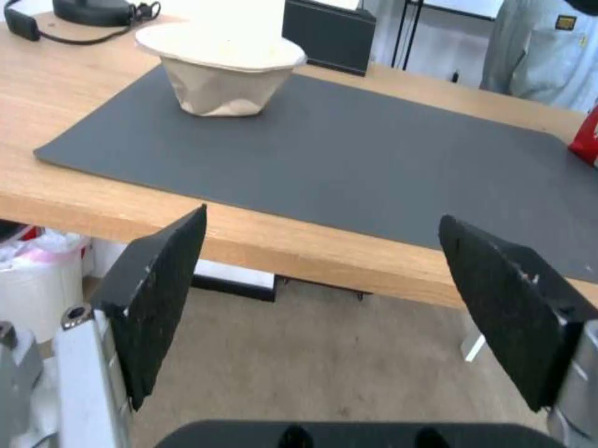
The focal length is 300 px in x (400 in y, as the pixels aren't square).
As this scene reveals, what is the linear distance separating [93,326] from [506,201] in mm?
433

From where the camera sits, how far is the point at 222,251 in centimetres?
25.5

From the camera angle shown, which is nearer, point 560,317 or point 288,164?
point 560,317

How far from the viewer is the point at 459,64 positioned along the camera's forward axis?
8.976 feet

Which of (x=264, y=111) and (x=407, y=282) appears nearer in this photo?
(x=407, y=282)

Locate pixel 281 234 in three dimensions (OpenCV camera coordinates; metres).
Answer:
(-0.015, 0.005, 0.264)

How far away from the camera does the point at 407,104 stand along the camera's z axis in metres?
0.58

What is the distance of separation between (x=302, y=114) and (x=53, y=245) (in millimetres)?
821

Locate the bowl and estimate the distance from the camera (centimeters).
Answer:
(217, 75), 34.3 centimeters

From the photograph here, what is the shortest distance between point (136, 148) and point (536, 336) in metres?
0.34

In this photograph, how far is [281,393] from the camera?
0.97 m

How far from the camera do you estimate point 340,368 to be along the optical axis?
1065 mm

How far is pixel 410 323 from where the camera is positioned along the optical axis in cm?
126.9

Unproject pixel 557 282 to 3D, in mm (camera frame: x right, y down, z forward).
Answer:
(72, 12, 84)

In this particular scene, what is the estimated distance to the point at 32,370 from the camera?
74 millimetres

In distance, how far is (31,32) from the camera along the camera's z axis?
1.508 ft

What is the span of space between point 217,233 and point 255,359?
2.837 feet
